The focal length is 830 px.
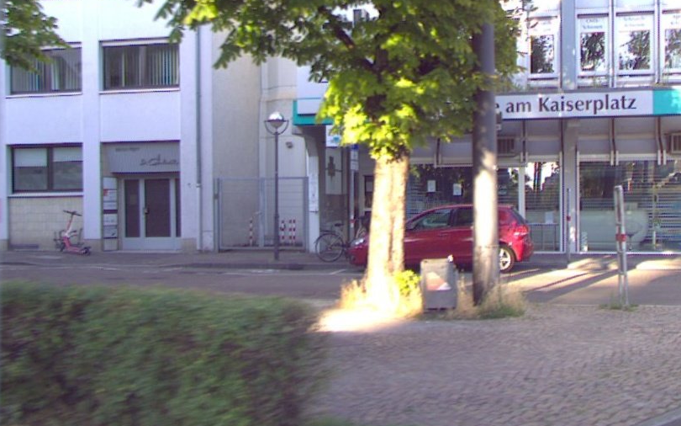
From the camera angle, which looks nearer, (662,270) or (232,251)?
(662,270)

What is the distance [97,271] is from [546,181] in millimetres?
14764

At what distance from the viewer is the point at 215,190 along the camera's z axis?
2429 cm

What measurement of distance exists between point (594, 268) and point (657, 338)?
29.1 feet

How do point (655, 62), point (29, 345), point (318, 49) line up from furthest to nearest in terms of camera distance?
point (655, 62) → point (318, 49) → point (29, 345)

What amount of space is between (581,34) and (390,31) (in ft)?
57.1

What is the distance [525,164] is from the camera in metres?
22.6

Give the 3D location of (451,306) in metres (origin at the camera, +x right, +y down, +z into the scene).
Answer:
(1.44, 1.16, 10.80)

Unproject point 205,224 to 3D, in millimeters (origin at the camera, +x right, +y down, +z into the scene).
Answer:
(-3928, 325, 24278)

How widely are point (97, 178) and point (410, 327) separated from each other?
57.1ft

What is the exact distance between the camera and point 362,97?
1143cm

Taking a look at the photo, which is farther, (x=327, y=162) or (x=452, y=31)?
(x=327, y=162)

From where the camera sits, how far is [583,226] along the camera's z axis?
2202 cm

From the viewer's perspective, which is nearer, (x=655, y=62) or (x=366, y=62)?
(x=366, y=62)

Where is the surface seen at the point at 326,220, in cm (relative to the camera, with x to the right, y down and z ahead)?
(-39, 20, 2431)

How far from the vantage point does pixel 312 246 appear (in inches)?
930

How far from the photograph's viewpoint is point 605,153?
22111 millimetres

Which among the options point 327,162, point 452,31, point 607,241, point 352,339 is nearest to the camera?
point 352,339

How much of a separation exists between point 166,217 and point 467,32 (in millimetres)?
15698

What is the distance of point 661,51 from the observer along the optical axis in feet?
72.6

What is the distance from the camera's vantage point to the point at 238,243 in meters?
26.3

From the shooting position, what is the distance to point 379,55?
10.4m

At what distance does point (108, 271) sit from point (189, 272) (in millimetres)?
1985
